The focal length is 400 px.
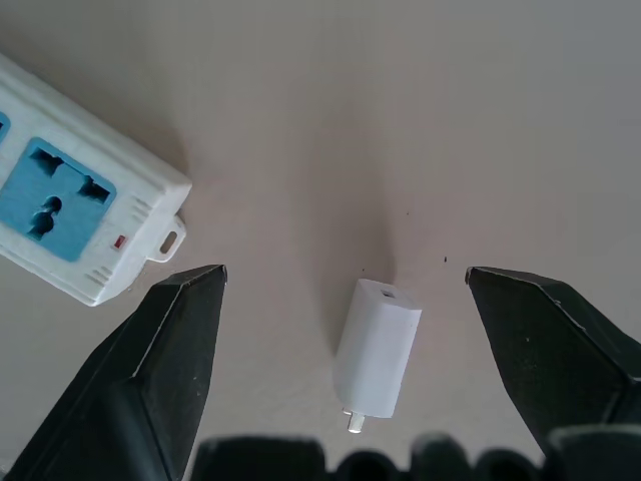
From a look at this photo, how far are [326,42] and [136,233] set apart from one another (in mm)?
111

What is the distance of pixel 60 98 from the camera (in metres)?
0.15

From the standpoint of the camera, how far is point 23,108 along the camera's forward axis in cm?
13.7

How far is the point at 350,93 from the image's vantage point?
173 mm

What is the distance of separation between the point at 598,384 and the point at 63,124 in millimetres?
166

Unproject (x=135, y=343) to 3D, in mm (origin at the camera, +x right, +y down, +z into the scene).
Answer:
(-29, 17, 63)

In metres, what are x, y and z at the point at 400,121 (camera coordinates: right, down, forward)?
(0.038, -0.052, 0.176)

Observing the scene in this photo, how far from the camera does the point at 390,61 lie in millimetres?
171

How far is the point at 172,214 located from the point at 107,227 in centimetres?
2.8

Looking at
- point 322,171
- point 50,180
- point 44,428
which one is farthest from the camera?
point 322,171

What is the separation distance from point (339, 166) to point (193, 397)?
0.12m

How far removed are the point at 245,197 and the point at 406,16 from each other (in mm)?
104

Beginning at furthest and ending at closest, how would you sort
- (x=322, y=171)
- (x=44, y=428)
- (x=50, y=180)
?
(x=322, y=171) → (x=50, y=180) → (x=44, y=428)

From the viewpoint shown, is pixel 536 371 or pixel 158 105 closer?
pixel 536 371

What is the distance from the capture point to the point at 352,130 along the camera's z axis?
0.18 meters

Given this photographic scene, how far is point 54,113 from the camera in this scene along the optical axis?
138 millimetres

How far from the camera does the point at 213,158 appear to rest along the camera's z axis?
17.5cm

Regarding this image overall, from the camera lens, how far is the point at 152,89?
0.17 m

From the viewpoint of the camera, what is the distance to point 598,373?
61 millimetres

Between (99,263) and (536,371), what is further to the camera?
(99,263)

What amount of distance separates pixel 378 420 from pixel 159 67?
0.19 meters

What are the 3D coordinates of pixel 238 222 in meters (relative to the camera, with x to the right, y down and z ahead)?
(-0.035, -0.008, 0.180)

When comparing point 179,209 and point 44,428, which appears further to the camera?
point 179,209
